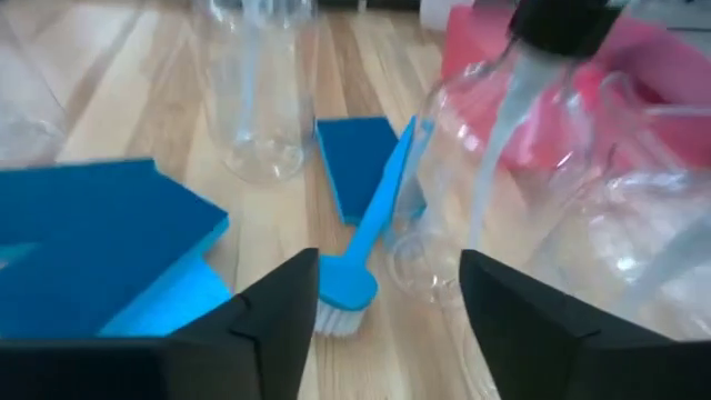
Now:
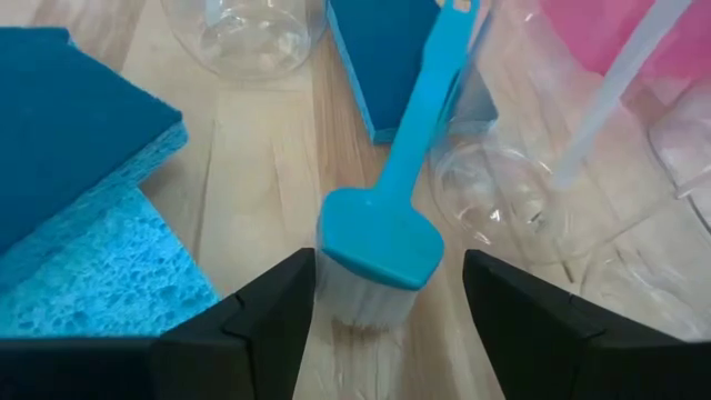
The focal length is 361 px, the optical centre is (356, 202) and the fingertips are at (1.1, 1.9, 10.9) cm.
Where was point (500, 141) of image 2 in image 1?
[430, 228]
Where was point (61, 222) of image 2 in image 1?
[162, 280]
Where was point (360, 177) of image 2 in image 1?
[334, 249]
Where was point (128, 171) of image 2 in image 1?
[198, 248]
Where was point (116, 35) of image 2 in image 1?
[178, 155]
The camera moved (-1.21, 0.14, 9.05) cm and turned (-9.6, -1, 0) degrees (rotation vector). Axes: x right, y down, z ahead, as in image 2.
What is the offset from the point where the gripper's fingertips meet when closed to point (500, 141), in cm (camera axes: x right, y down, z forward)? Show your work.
In image 1: (430, 228)
Lens distortion: small
Corrected for the turn = (430, 228) rotated by (9.6, 1, 0) degrees = (437, 167)
Disparity in x = 437 - 500 = -63 px
Pixels from centre = 437 - 356 = 81 px
Depth = (focal length · move right - pixels from centre · move ahead) / disparity = (361 · (-1.21) - 81 · 9.05) / (-63) = (-436.81 - 733.05) / (-63) = -1169.86 / (-63) = 18.6 cm
Right of the camera = (x - centre x) · depth / focal length = (500 - 356) · 18.6 / 361 = 7.4 cm
Down from the camera = (y - centre y) · depth / focal length = (141 - 202) · 18.6 / 361 = -3.1 cm
Offset = (right, down, depth) - fingertips = (7.4, -3.1, 18.6) - (1.1, 1.9, 10.9) = (6.3, -5.0, 7.7) cm
Between the fingers? no
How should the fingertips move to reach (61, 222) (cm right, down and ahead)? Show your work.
In image 1: (162, 280)
Lens distortion: small
Corrected for the turn = (162, 280) rotated by (9.6, 1, 0) degrees = (174, 218)
Disparity in x = 174 - 61 = 113 px
Pixels from centre = 174 - 356 = -182 px
Depth = (focal length · move right - pixels from centre · move ahead) / disparity = (361 · (-1.21) - (-182) · 9.05) / 113 = (-436.81 - (-1647.1)) / 113 = 1210.29 / 113 = 10.7 cm
Right of the camera ≈ -8.9 cm
Down from the camera ≈ 0.6 cm
Offset = (right, down, depth) - fingertips = (-8.9, 0.6, 10.7) - (1.1, 1.9, 10.9) = (-10.0, -1.3, -0.2) cm
Between the fingers? no
